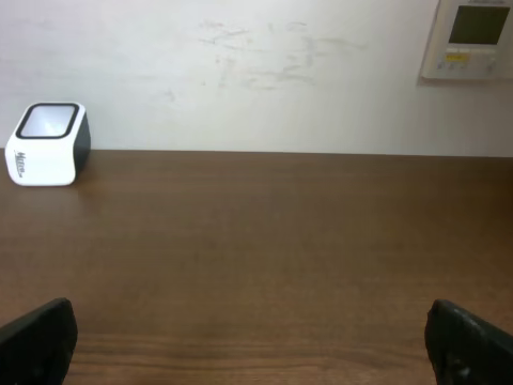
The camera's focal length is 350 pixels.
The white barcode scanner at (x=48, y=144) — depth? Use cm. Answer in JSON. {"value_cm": 47.3}
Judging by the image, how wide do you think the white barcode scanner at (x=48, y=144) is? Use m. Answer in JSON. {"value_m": 0.114}
